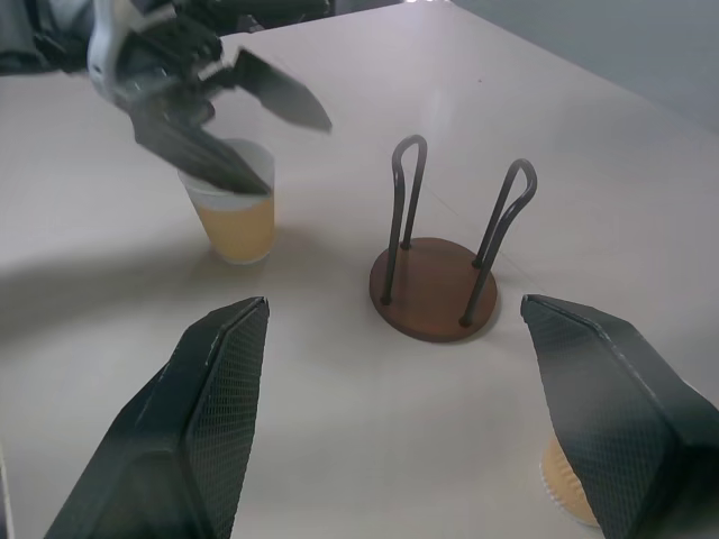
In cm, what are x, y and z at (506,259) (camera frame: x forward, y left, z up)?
(39.3, -13.5, 0.8)

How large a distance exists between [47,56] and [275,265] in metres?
0.20

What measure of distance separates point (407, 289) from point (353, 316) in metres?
0.05

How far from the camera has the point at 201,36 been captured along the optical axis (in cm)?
24.5

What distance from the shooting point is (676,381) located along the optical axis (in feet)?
0.21

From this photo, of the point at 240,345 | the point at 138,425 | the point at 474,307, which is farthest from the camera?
the point at 474,307

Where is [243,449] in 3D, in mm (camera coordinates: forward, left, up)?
(80, 20, -33)

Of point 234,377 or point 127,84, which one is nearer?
point 234,377

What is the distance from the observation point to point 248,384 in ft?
0.28

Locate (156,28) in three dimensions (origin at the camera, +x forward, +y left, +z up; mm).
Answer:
(233, 105, 128)

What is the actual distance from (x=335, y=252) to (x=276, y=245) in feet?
0.17

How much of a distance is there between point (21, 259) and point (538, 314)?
1.411 feet

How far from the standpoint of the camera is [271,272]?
0.37 metres

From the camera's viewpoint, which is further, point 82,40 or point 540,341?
point 82,40

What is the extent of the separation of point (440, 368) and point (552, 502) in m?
0.10

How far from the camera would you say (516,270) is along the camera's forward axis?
385 mm

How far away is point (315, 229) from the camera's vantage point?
15.93 inches

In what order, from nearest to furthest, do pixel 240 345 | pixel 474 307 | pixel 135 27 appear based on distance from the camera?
pixel 240 345 < pixel 135 27 < pixel 474 307

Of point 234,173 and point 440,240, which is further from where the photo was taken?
point 440,240

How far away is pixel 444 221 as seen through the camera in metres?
0.42

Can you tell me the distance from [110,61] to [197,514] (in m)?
0.24

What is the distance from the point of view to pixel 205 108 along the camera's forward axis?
259mm

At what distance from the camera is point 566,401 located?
8.3 centimetres
